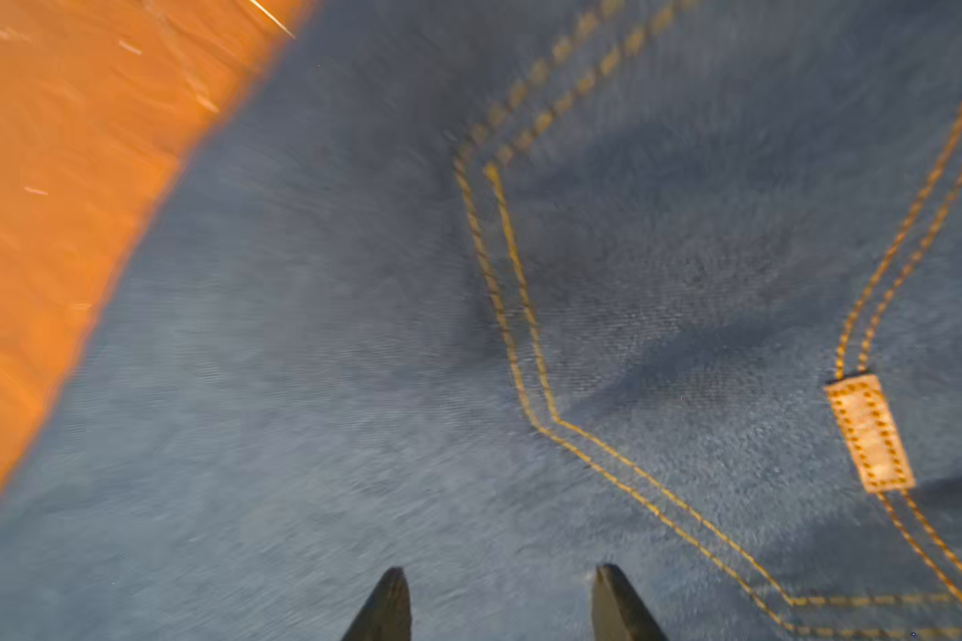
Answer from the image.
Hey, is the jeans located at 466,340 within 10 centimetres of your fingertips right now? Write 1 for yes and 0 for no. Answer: 1
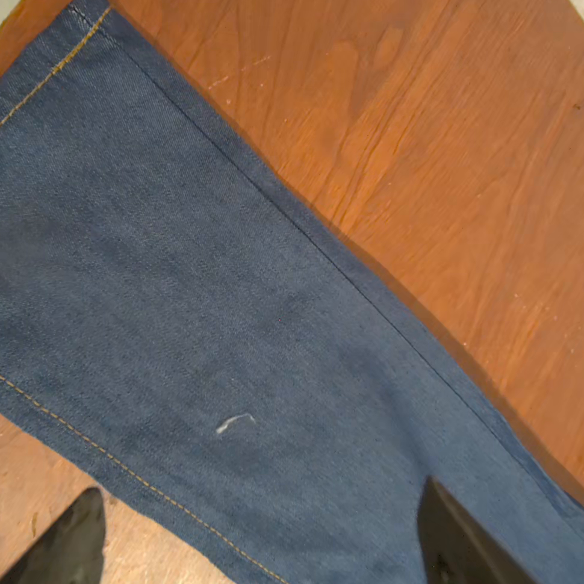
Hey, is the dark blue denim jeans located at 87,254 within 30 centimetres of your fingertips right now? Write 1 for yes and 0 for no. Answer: 1
